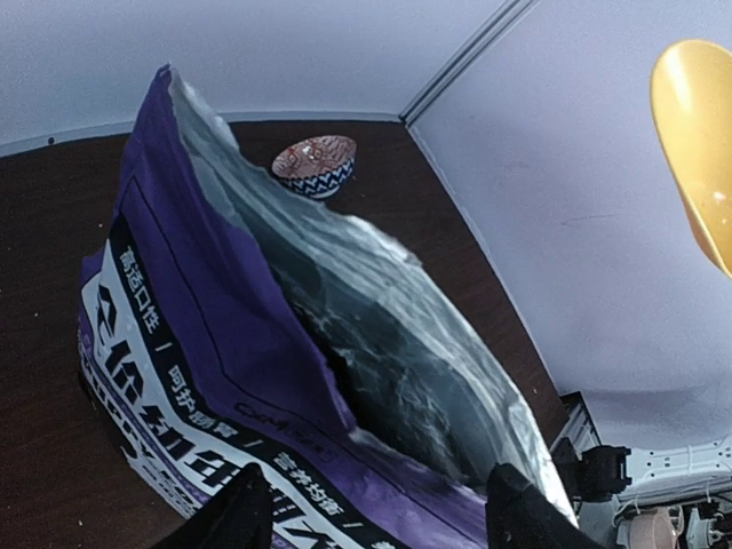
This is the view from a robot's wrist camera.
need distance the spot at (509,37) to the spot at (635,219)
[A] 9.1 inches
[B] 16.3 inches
[B]
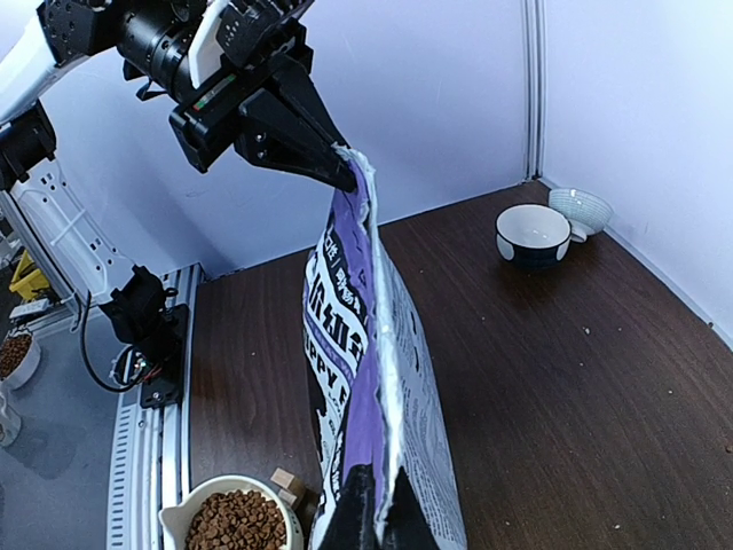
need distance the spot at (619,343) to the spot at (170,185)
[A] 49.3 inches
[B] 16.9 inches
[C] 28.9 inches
[C]
